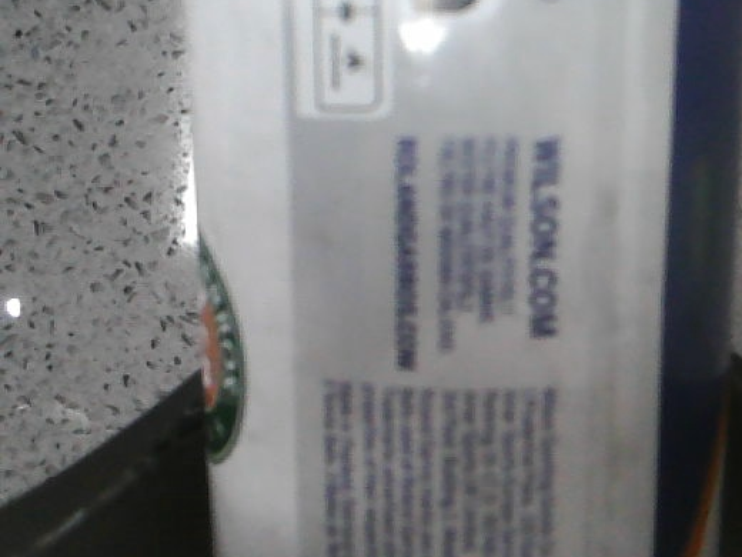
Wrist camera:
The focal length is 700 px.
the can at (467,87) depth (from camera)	6.5 cm
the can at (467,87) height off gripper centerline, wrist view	5.8 cm up
